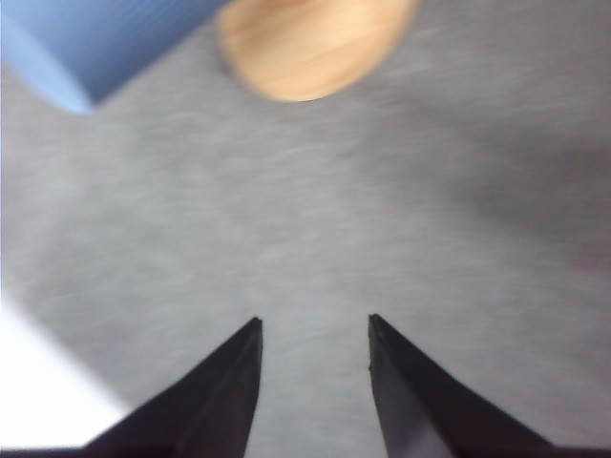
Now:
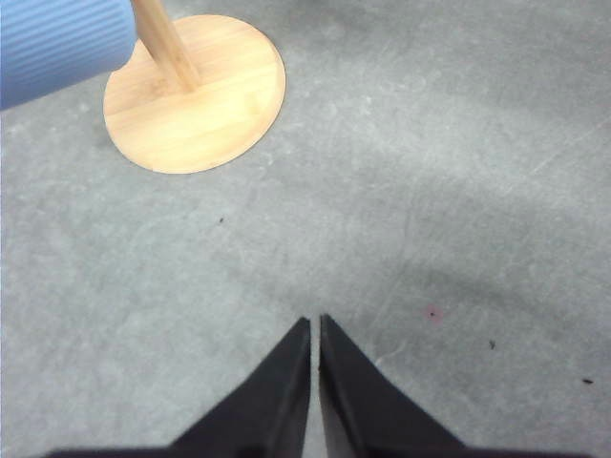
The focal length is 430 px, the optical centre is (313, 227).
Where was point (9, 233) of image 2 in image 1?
[157, 163]
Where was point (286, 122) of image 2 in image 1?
[417, 28]
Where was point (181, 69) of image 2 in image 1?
out of view
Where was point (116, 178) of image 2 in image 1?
[242, 107]
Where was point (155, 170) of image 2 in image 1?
[277, 97]
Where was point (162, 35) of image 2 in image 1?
out of view
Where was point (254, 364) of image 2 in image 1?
[382, 300]
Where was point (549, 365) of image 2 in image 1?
out of view
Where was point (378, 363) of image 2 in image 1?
[514, 311]
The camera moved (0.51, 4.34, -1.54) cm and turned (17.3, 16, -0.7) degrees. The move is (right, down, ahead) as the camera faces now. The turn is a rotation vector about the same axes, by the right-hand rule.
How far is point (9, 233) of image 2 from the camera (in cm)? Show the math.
In image 1: (157, 163)
Lens distortion: small
Corrected for the turn = (157, 163) rotated by (-17.3, -16, 0.7) degrees = (1, 292)
Parallax in y = 292 - 233 = 59 px
Pixels from centre = 292 - 227 = 65 px
Depth = (focal length * move down - pixels from centre * move ahead) / parallax = (430 * 4.34 - 65 * (-1.54)) / 59 = (1866.2 - (-100.1)) / 59 = 1966.3 / 59 = 33.3 cm
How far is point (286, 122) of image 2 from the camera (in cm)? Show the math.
In image 1: (417, 28)
Lens distortion: small
Corrected for the turn = (417, 28) rotated by (-17.3, -16, 0.7) degrees = (292, 174)
Parallax in y = 174 - 122 = 52 px
Pixels from centre = 174 - 227 = -53 px
Depth = (focal length * move down - pixels from centre * move ahead) / parallax = (430 * 4.34 - (-53) * (-1.54)) / 52 = (1866.2 - 81.62) / 52 = 1784.58 / 52 = 34.3 cm
